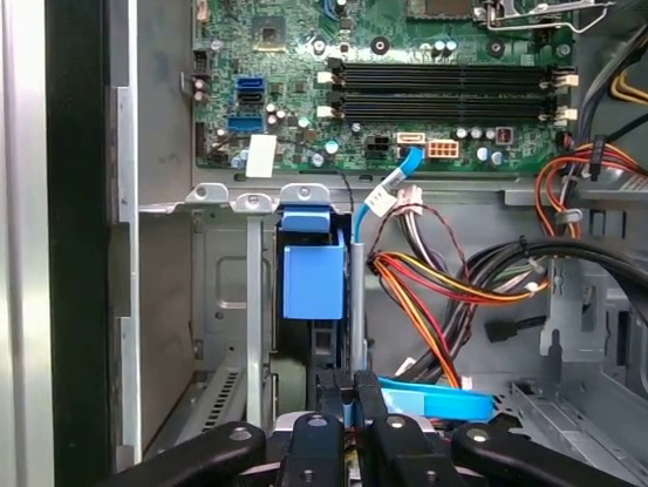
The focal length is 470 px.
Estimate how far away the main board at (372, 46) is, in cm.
30.6
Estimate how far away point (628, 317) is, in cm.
31.3
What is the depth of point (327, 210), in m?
0.164
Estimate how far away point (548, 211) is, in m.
0.297
